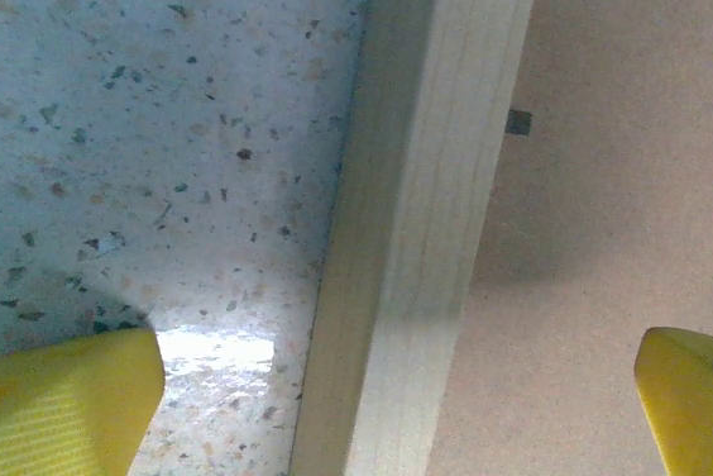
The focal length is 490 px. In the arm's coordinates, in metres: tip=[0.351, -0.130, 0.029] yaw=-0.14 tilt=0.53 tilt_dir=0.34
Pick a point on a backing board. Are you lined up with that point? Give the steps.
Backing board: at (641, 58)
Where the gripper would land: (394, 352)
Offset right in the image ≈ 0.080 m
Offset up in the image ≈ 0.054 m
Image right, in the arm's axes = (cos(yaw), sin(yaw)) = (cos(-0.14), sin(-0.14)) = (0.990, -0.140)
Image up, in the arm's axes = (-sin(yaw), cos(yaw)) = (0.140, 0.990)
Move = offset right × image right + offset up × image up = 0.080 × (0.990, -0.140) + 0.054 × (0.140, 0.990) = (0.087, 0.042) m
New position = tip + move = (0.351, -0.130) + (0.087, 0.042) = (0.438, -0.088) m
Length of the move = √(0.087² + 0.042²) = 0.097 m
Lined up (within 0.02 m)? 0.097 ≥ 0.02, so no
